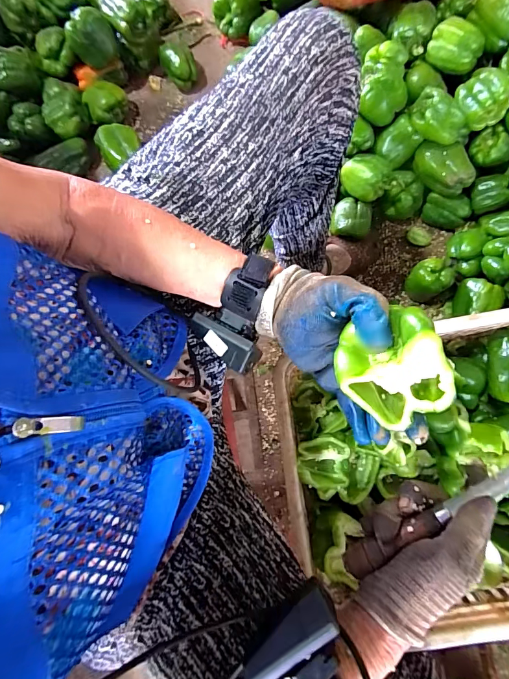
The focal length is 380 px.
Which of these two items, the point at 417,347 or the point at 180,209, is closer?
the point at 417,347

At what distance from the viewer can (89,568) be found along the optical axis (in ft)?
0.733

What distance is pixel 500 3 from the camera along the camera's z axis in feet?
1.864

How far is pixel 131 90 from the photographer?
2.856 ft

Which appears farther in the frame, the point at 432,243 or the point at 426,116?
the point at 432,243

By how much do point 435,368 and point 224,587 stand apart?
257 millimetres

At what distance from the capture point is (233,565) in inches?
13.64

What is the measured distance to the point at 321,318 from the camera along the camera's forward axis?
293 mm

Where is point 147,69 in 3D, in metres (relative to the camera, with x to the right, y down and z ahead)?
(-0.245, -0.634, 0.849)

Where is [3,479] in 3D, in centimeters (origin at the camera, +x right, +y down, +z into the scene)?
(-10.7, 5.8, 17.5)

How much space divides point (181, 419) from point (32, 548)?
147mm

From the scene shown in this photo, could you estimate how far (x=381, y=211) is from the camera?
0.755 m

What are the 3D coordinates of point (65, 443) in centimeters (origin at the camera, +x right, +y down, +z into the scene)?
(-9.5, 5.1, 20.3)

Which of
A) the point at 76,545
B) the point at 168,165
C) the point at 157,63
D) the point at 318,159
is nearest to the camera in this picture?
the point at 76,545

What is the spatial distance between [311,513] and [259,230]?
0.445 metres

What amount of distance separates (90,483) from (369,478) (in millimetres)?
410

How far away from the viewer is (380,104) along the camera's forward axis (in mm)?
620

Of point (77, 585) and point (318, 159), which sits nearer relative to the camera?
point (77, 585)

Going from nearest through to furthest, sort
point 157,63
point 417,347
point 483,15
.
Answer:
point 417,347 < point 483,15 < point 157,63

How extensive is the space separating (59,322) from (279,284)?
0.536 ft

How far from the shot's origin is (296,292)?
1.003 feet

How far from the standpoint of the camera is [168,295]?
37.7 cm

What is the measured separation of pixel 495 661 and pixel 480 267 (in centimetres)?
68.7
